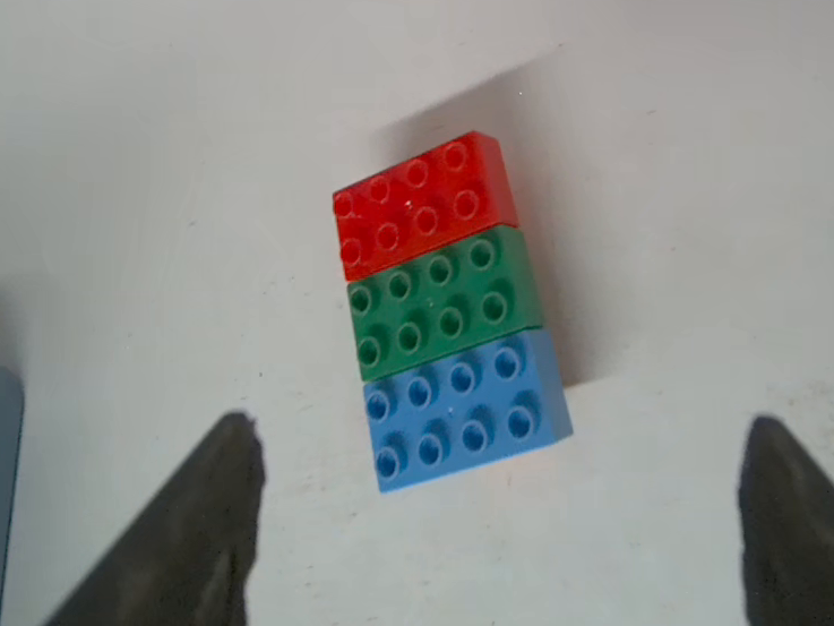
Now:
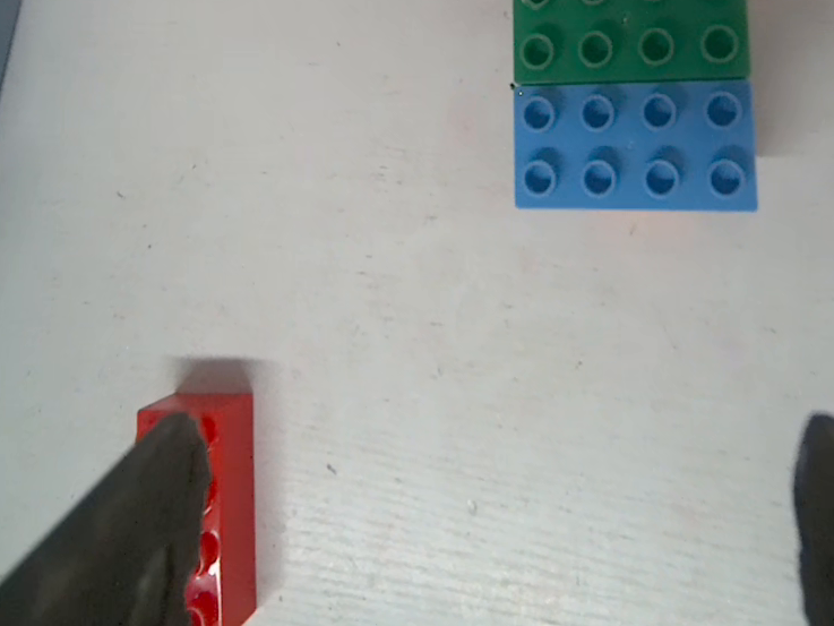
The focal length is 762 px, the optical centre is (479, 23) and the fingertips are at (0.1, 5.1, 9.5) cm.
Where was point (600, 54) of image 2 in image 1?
[413, 341]
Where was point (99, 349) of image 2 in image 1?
out of view
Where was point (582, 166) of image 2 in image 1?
[417, 443]
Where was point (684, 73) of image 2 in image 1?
[475, 339]
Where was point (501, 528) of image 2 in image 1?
out of view
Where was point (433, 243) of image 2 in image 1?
[358, 539]
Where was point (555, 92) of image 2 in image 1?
[388, 382]
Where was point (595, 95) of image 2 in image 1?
[416, 377]
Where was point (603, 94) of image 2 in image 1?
[421, 374]
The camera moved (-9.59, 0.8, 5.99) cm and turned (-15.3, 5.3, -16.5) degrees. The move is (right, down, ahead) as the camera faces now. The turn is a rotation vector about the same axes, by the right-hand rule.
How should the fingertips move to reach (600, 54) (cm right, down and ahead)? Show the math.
Same point in image 1: (413, 341)
Lens distortion: small
Corrected for the turn = (413, 341) rotated by (15.3, -5.3, 16.5) degrees = (293, 88)
Shift in x = 293 - 600 = -307 px
Pixels from centre = 293 - 479 = -186 px
Depth = (focal length * move right - pixels from centre * move ahead) / shift = (762 * (-9.59) - (-186) * 5.99) / (-307) = (-7307.58 - (-1114.14)) / (-307) = -6193.44 / (-307) = 20.2 cm
Right of the camera = (x - centre x) * depth / focal length = (600 - 479) * 20.2 / 762 = 3.2 cm
Down from the camera = (y - centre y) * depth / focal length = (54 - 23) * 20.2 / 762 = 0.8 cm
From the fingertips = (right, down, depth) - fingertips = (3.2, 0.8, 20.2) - (0.1, 5.1, 9.5) = (3.1, -4.3, 10.7) cm
Between the fingers? no
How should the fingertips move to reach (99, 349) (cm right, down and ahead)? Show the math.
Same point in image 1: out of view, so can't triangulate
Depth by eye ≈ 27.7 cm
Right of the camera ≈ -13.9 cm
Down from the camera ≈ 11.1 cm
From the fingertips = (right, down, depth) - fingertips = (-13.9, 11.1, 27.7) - (0.1, 5.1, 9.5) = (-14.0, 6.0, 18.2) cm
Between the fingers? no
